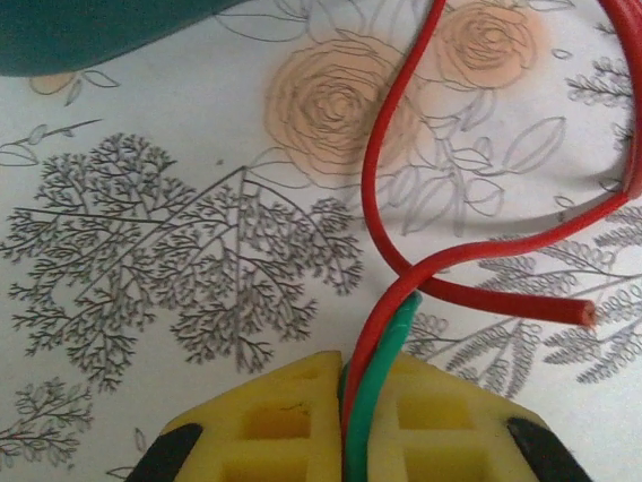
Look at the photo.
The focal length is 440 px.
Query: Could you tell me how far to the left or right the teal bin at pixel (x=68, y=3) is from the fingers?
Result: Left: 5.8 centimetres
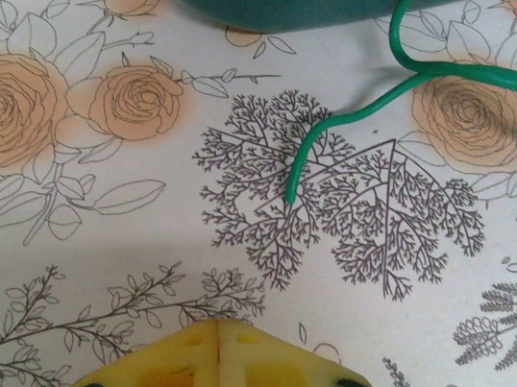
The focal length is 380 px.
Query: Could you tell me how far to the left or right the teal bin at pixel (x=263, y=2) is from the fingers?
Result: Right: 1.2 centimetres
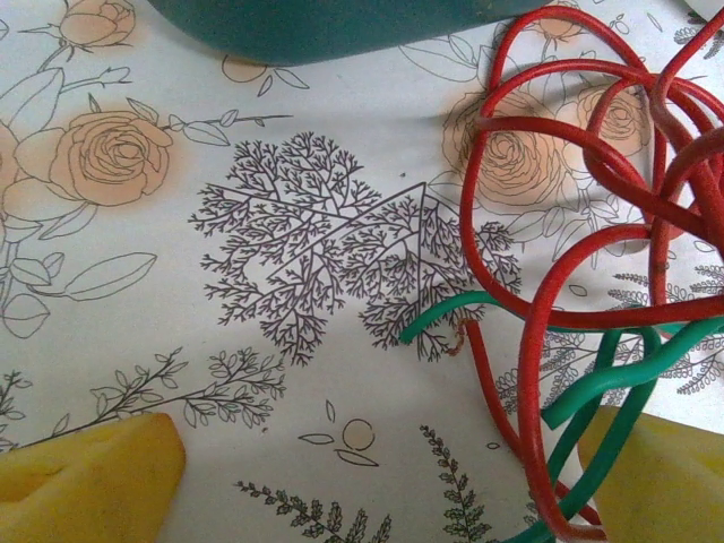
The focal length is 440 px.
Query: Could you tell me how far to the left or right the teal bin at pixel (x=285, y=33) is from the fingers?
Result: Left: 2.1 centimetres
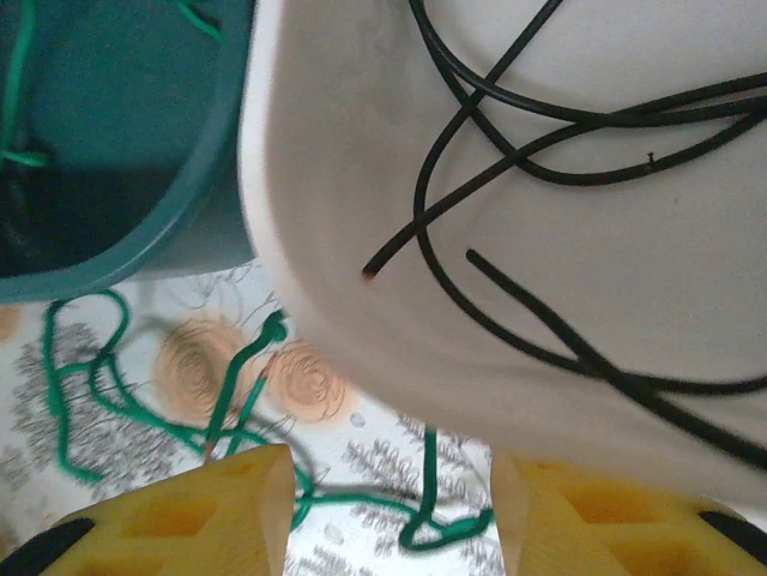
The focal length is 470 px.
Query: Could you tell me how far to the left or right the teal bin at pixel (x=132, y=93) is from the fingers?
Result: Left: 9.5 centimetres
